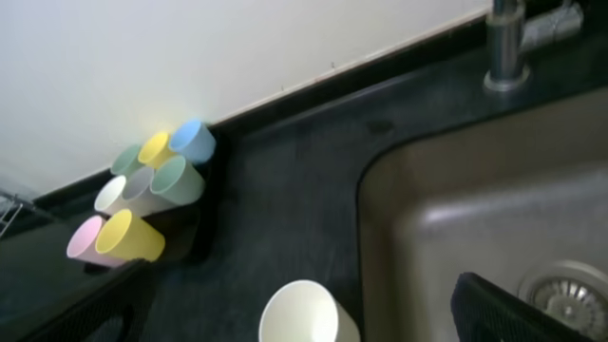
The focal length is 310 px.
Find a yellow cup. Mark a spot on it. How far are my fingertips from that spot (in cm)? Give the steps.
Where the fingertips would meet: pixel (303, 269), depth: about 9.9 cm
Yellow cup: pixel (129, 240), depth: about 49.1 cm
Forward = object depth - fingertip depth = 49.1 - 9.9 = 39.2 cm
Right of the fingertips: about -27.5 cm
Down from the fingertips: about 7.6 cm
Total distance = sqrt(forward^2 + right^2 + down^2) = sqrt(39.2^2 + (-27.5)^2 + 7.6^2) = 48.5 cm
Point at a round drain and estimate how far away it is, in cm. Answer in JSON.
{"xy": [562, 288], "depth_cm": 42.8}
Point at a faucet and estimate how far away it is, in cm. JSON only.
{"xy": [516, 36], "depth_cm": 36.2}
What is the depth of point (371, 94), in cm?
53.7
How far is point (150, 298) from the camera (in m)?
0.10
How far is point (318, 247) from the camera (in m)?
0.41
